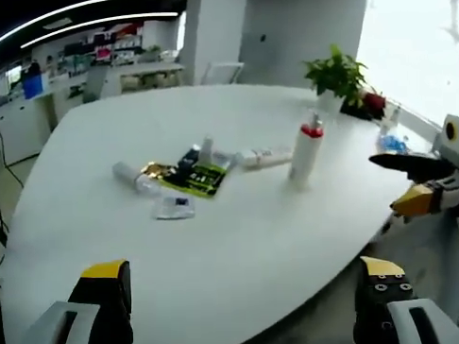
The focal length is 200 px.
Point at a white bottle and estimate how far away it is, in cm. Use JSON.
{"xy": [309, 138], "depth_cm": 33.6}
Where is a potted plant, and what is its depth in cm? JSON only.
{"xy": [336, 78], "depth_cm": 83.6}
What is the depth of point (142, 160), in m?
0.43
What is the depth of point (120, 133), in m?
0.54
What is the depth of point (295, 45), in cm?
227.3
